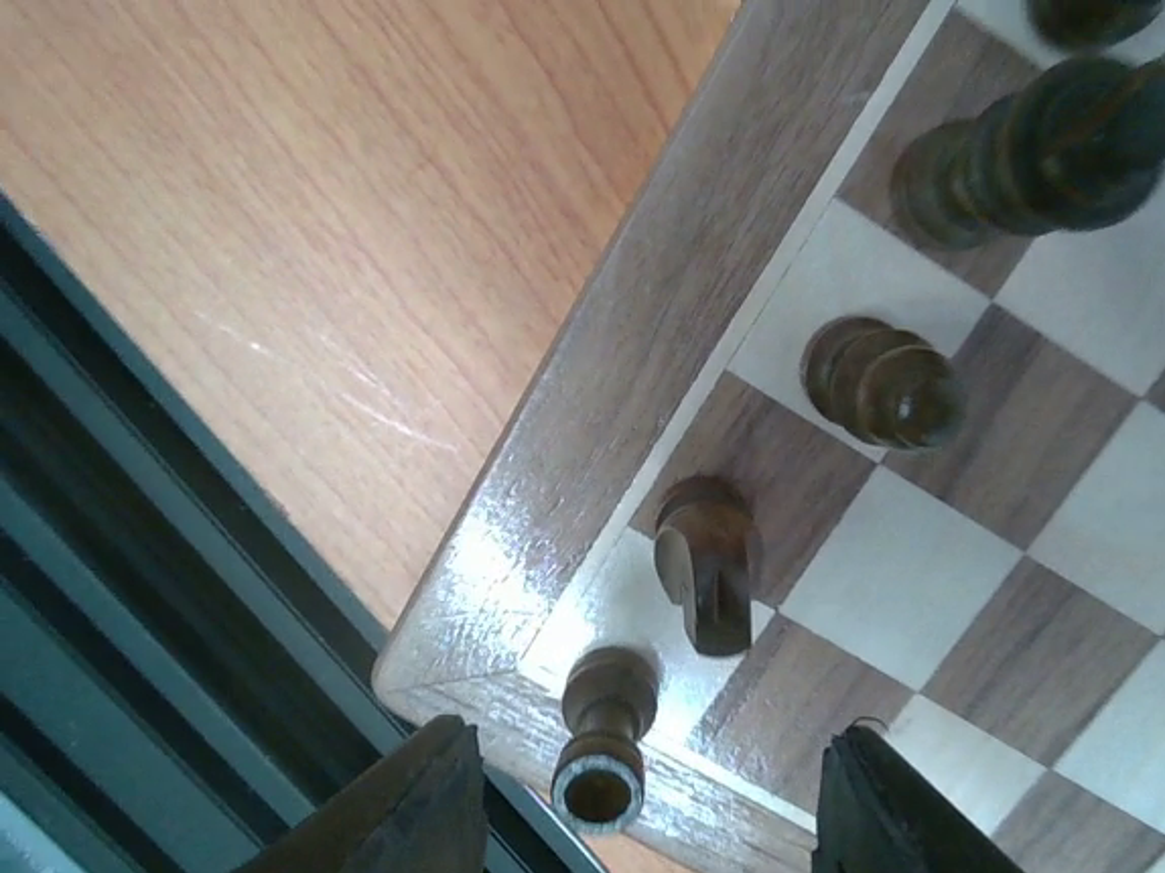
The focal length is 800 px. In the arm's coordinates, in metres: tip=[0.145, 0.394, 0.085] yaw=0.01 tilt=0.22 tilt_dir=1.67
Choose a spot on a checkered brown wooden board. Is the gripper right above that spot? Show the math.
Checkered brown wooden board: pixel (1058, 597)
Spot straight below the gripper: (666, 623)
Gap right in the image ≈ 0.066 m
Gap up in the image ≈ 0.005 m
Image right, in the arm's axes = (cos(yaw), sin(yaw)) = (cos(0.01), sin(0.01)) = (1.000, 0.010)
Image up, in the arm's axes = (-sin(yaw), cos(yaw)) = (-0.010, 1.000)
Move = gap right · image right + gap up · image up = 0.066 · (1.000, 0.010) + 0.005 · (-0.010, 1.000) = (0.066, 0.006) m
New position = tip + move = (0.145, 0.394) + (0.066, 0.006) = (0.211, 0.400) m
Length of the move = √(0.066² + 0.006²) = 0.066 m
Lined up (within 0.02 m)? 0.066 ≥ 0.02, so no
